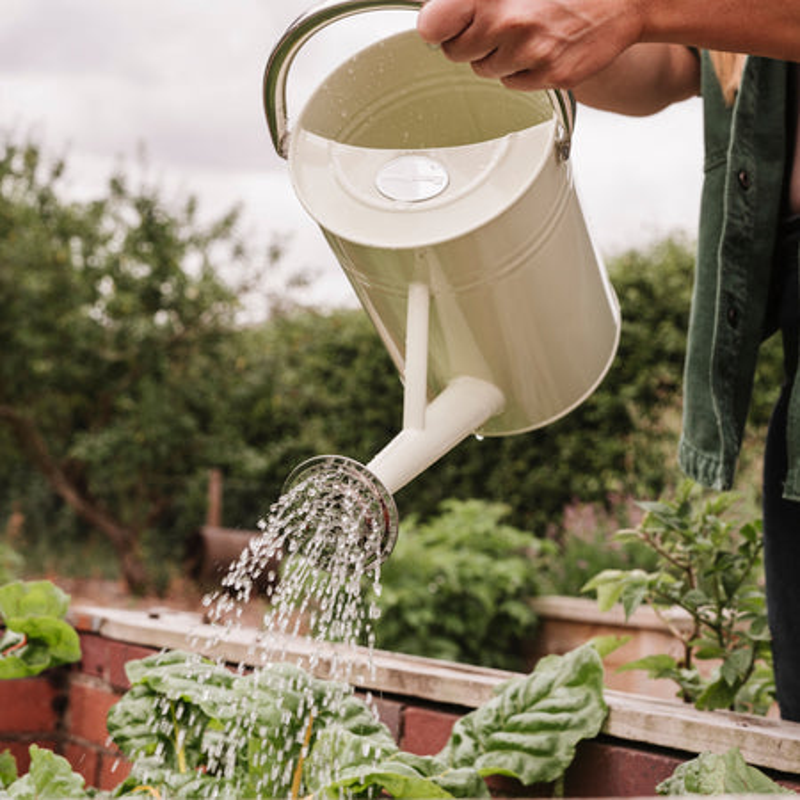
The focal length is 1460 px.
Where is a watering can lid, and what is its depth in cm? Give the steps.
Pixel: (415, 187)
Opposite edges: (297, 194), (568, 166)
Apparent span = sqrt((568 - 297)^2 + (194 - 166)^2) = 272 px
Real span ≈ 19.9 cm
Depth = focal length * real span / apparent span = 1460 * 19.9 / 272 = 106.8 cm
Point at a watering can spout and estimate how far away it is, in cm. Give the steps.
Pixel: (397, 461)
Opposite edges: (333, 505), (496, 388)
Apparent span = sqrt((496 - 333)^2 + (505 - 388)^2) = 201 px
Real span ≈ 14.0 cm
Depth = focal length * real span / apparent span = 1460 * 14.0 / 201 = 101.7 cm
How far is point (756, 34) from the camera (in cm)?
92.9
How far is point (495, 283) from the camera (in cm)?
108.9
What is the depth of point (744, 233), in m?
1.21
